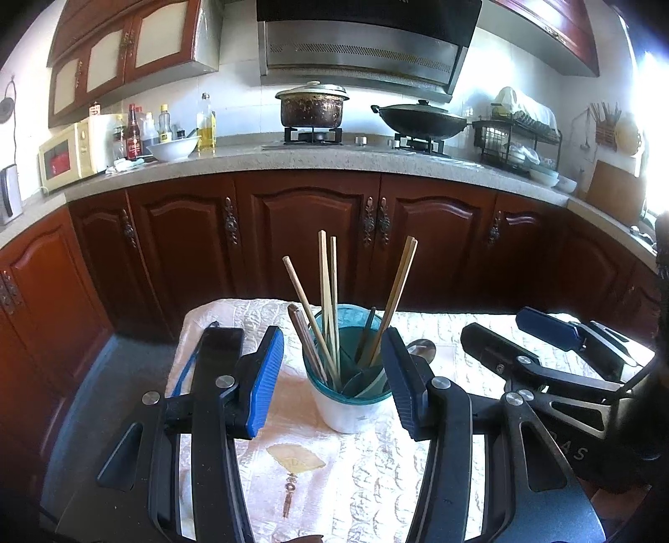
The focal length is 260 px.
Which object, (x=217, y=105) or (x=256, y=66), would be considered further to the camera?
(x=217, y=105)

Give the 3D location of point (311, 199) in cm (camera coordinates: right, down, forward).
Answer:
(-5.3, -20.2, 68.3)

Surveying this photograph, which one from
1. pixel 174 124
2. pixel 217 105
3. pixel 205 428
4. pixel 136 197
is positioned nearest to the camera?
pixel 205 428

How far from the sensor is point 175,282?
0.81m

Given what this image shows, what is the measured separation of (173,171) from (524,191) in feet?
3.57

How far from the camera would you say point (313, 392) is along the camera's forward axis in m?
0.27

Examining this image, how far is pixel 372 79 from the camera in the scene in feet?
2.97

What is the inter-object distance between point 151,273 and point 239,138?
72.1cm

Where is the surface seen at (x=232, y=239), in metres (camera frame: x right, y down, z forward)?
(-0.295, -0.100, 0.731)

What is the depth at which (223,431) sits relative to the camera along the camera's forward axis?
0.06 meters

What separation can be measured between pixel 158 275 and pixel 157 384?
0.47 metres

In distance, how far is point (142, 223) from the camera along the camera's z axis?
0.68 metres

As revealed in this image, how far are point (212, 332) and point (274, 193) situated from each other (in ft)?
1.36

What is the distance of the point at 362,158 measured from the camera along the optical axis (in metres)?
0.61

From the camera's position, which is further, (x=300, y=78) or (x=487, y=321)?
(x=300, y=78)

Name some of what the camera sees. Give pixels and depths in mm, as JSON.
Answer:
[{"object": "teal-lined white utensil cup", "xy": [346, 401], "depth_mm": 233}, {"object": "white quilted tablecloth", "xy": [376, 480], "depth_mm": 238}]

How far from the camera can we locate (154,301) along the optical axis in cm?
84.8

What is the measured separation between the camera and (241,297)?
0.85 m
